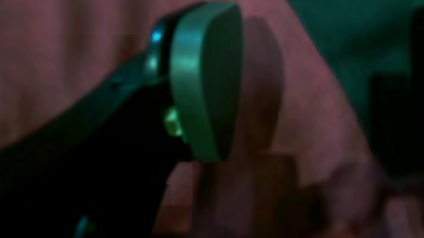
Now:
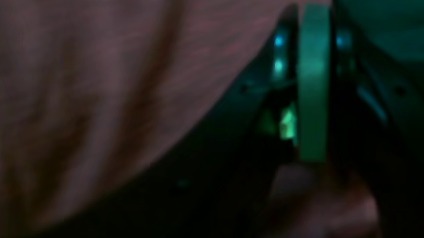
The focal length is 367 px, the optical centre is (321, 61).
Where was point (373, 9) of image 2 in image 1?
[331, 30]
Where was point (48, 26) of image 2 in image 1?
[1, 83]
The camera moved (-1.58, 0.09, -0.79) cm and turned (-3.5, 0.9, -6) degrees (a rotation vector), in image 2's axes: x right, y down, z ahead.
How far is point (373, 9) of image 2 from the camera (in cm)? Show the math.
Same point in image 1: (331, 30)
Lens distortion: small
Without the rotation = (331, 30) rotated by (3.5, -0.9, 6) degrees = (330, 8)
Parallax in x = 330 - 373 = -43 px
Pixels from centre = 330 - 321 = 9 px
Depth = (focal length × move right - pixels from centre × move ahead) / parallax = (367 × (-1.58) - 9 × (-0.79)) / (-43) = (-579.86 - (-7.11)) / (-43) = -572.75 / (-43) = 13.3 cm
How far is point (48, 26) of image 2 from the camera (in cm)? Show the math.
Same point in image 1: (1, 83)
Lens distortion: small
Without the rotation = (1, 83) rotated by (3.5, -0.9, 6) degrees = (-9, 26)
Parallax in x = -9 - 48 = -57 px
Pixels from centre = -9 - 321 = -330 px
Depth = (focal length × move right - pixels from centre × move ahead) / parallax = (367 × (-1.58) - (-330) × (-0.79)) / (-57) = (-579.86 - 260.7) / (-57) = -840.56 / (-57) = 14.7 cm
